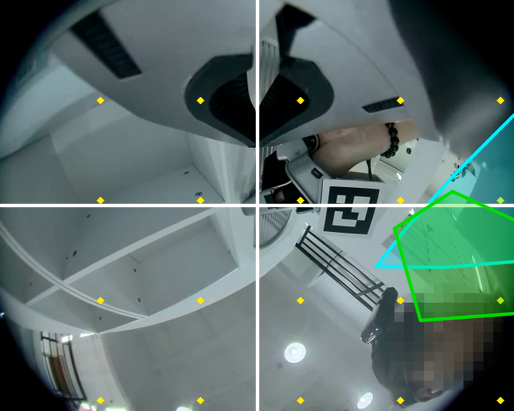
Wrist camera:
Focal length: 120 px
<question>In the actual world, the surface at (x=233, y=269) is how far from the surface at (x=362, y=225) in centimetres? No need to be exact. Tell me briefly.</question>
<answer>It's about 43cm.</answer>
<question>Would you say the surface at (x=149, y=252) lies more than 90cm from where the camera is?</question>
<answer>no</answer>
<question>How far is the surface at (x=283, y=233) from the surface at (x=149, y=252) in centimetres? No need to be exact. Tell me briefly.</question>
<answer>About 59cm.</answer>
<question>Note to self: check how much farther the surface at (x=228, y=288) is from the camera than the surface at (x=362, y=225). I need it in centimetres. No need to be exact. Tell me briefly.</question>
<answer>119cm, approximately.</answer>
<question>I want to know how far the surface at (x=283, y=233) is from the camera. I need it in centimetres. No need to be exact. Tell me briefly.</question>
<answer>Roughly 50cm.</answer>
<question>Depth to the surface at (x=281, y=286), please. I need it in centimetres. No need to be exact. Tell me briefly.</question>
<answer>373cm.</answer>
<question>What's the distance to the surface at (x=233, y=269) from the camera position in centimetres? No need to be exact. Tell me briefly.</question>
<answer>Maybe 42cm.</answer>
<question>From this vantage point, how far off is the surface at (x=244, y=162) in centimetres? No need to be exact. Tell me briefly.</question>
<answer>19cm, roughly.</answer>
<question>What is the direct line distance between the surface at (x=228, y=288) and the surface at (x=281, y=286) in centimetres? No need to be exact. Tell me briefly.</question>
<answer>Somewhere around 327cm.</answer>
